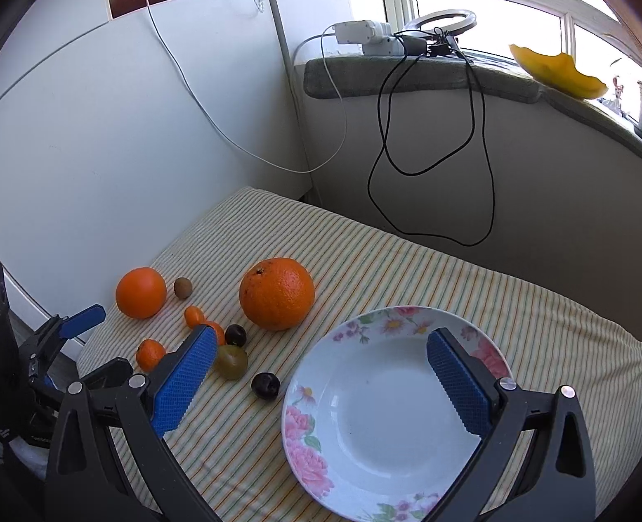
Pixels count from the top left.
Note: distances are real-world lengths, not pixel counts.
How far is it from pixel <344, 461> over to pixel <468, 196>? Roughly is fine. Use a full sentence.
A straight line from pixel <344, 461> to pixel <468, 196> would be 429 mm long.
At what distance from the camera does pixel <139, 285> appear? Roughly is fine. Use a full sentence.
The camera is separated from pixel <139, 285> by 256 mm.
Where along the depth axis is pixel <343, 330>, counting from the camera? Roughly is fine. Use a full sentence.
Seen from the camera, pixel <343, 330> lies at a depth of 200 mm.
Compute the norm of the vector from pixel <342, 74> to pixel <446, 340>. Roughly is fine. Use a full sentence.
The 3D distance between pixel <342, 74> and pixel <446, 340> comes to 453 mm.
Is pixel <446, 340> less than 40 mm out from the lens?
no
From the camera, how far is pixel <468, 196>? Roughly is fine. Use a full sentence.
Pixel <468, 196> sits 383 mm from the camera.
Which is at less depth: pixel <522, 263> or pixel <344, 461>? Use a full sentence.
Measured from the camera, the closer of pixel <522, 263> and pixel <344, 461> is pixel <344, 461>.
